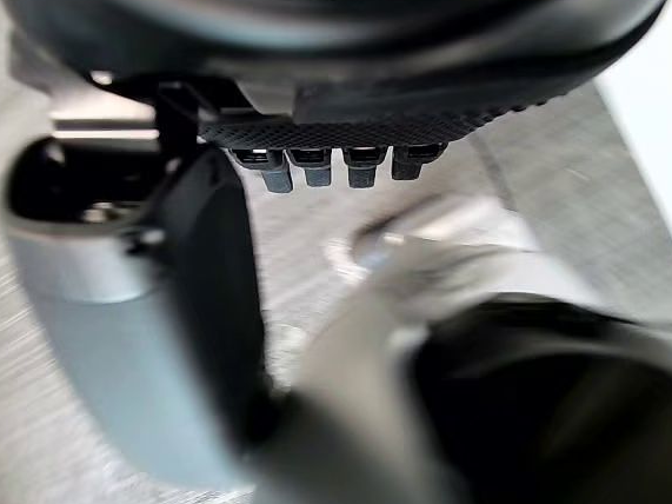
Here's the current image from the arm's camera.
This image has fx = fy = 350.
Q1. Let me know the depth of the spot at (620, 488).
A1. 6.5cm.

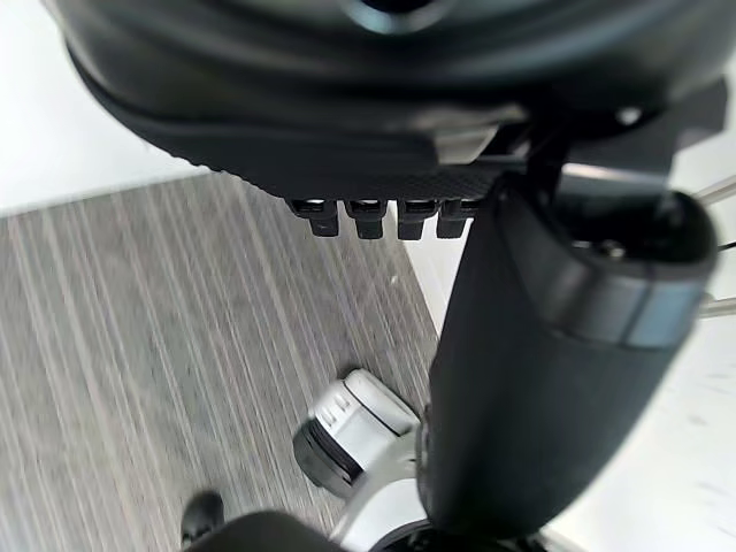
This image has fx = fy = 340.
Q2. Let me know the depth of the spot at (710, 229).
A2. 4.4cm.

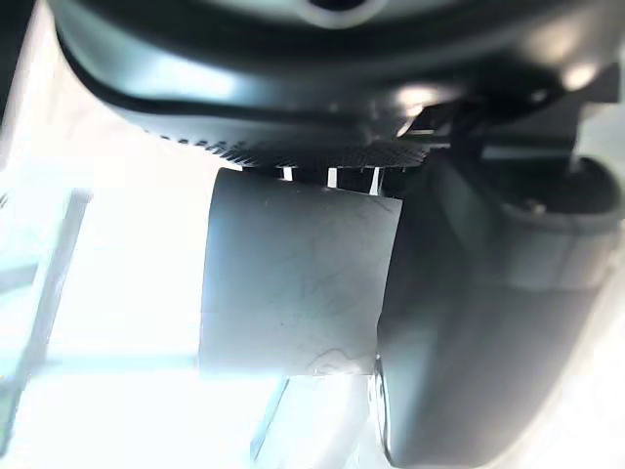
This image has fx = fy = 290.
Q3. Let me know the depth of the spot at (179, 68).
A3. 4.2cm.

